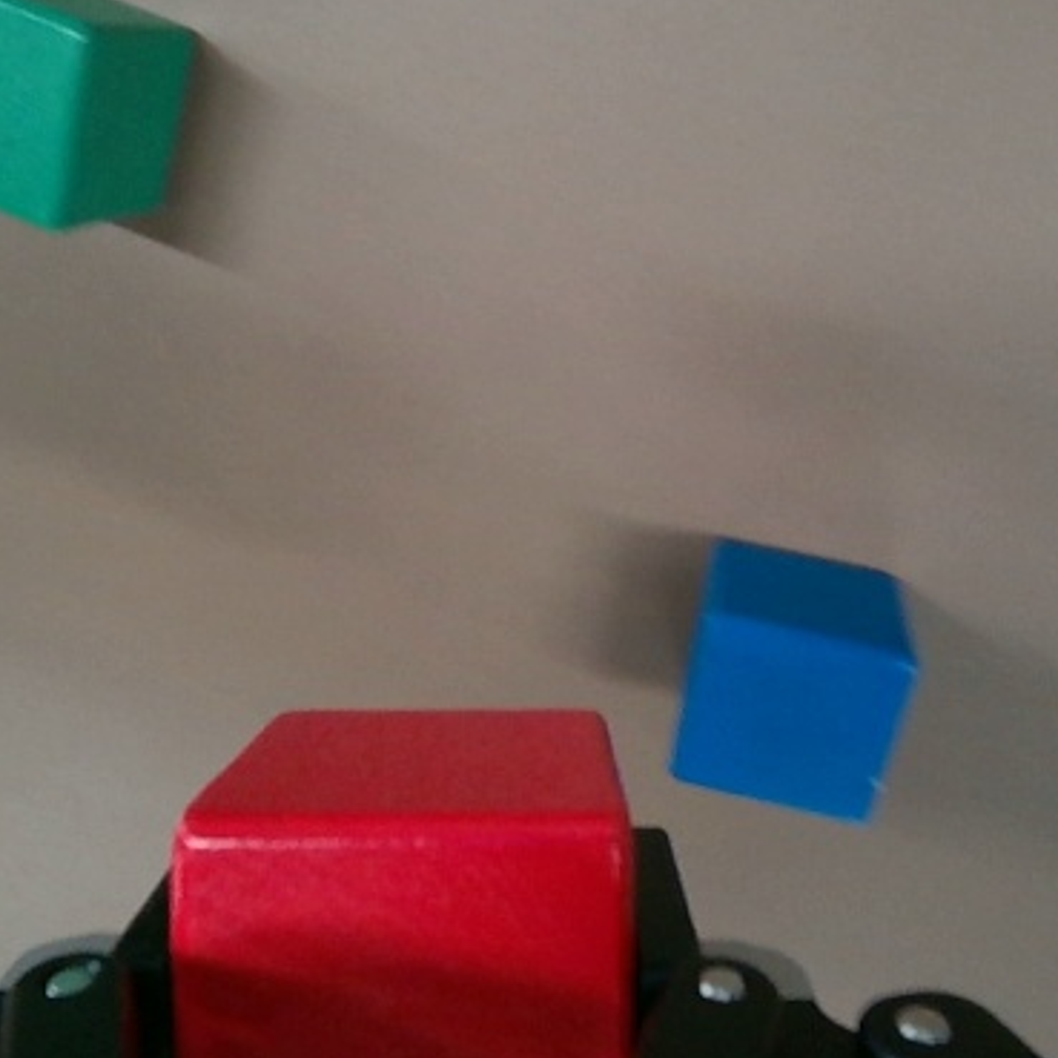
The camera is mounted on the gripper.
How far should the jaws open to grab the blue cube at pixel (795, 675)?
Options: 0.030 m | 0.153 m | 0.089 m | 0.052 m
Answer: 0.052 m
Given the red block at pixel (402, 924) and the blue cube at pixel (795, 675), return the one farther from the camera.
Options: the blue cube | the red block
Answer: the blue cube
